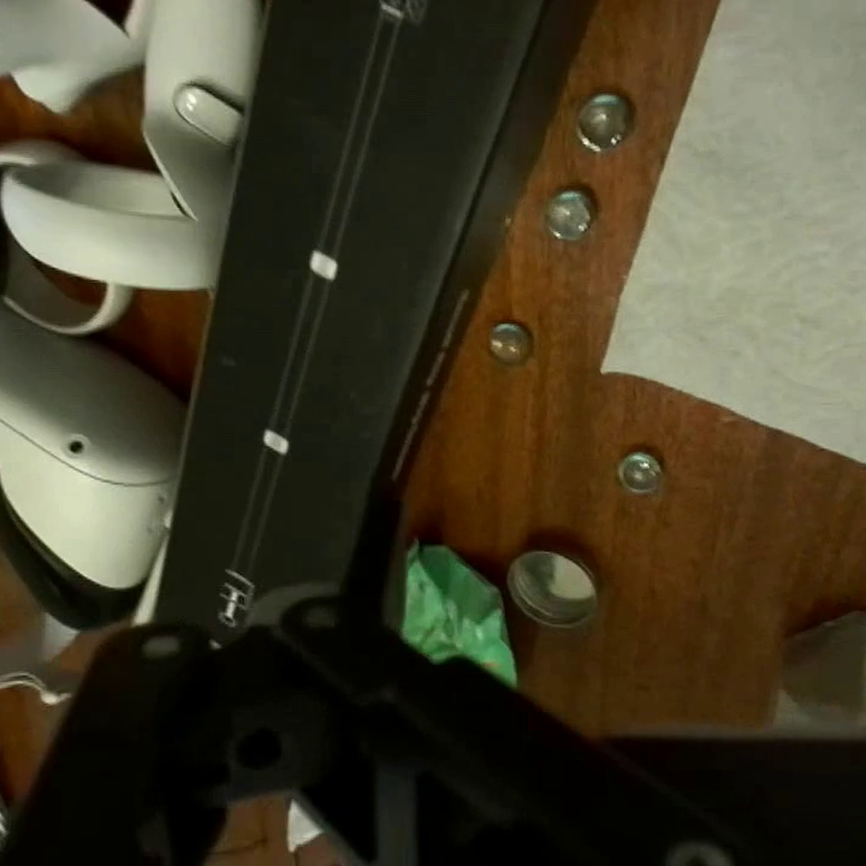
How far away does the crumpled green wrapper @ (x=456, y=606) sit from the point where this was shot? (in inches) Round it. roughly 16 inches
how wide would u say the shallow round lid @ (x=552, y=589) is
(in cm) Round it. roughly 4 centimetres
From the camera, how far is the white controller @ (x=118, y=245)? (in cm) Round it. roughly 32 centimetres
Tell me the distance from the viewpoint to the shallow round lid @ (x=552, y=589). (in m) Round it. roughly 0.41 metres
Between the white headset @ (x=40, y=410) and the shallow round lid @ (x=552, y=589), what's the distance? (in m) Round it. roughly 0.25 metres
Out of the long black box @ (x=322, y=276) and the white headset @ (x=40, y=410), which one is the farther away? the white headset
